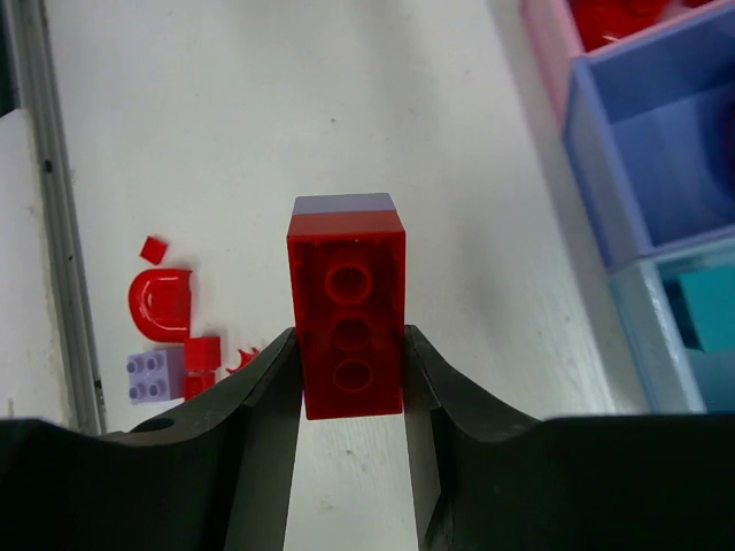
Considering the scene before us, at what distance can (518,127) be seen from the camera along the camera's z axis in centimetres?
23.8

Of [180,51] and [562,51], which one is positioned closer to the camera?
[562,51]

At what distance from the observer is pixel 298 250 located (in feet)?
0.40

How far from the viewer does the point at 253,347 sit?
0.918ft

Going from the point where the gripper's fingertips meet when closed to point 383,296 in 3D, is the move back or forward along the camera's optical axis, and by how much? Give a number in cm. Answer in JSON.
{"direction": "back", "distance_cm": 2.2}

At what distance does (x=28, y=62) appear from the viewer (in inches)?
14.66

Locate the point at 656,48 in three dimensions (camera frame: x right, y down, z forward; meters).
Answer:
(0.103, -0.083, 0.162)

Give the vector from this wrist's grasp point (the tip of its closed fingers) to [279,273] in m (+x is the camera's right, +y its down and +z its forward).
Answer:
(-0.050, -0.022, 0.130)

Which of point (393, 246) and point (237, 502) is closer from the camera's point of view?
point (237, 502)

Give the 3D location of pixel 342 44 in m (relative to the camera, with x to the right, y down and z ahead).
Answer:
(-0.017, -0.144, 0.276)

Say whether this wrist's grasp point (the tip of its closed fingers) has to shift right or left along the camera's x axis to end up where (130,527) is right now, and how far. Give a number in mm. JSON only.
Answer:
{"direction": "left", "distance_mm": 20}

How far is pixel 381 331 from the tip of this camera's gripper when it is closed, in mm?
20

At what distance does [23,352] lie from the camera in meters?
0.34

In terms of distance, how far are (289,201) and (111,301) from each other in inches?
6.15

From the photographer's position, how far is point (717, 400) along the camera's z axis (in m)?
0.20

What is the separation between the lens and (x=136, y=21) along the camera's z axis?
335mm

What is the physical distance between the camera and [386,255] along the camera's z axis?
122mm

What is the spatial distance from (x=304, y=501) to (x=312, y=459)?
25mm

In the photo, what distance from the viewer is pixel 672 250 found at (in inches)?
5.86

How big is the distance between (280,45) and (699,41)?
0.23 m

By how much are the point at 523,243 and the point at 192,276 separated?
20.9 cm

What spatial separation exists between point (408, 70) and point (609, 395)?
0.20 meters

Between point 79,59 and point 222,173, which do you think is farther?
point 79,59

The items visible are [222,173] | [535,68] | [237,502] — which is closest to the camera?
[237,502]

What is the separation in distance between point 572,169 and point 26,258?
0.39 meters

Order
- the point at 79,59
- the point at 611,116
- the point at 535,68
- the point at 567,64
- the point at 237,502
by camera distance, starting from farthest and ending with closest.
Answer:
the point at 79,59, the point at 535,68, the point at 611,116, the point at 567,64, the point at 237,502

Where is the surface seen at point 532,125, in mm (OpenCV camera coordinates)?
(85, -80, 235)
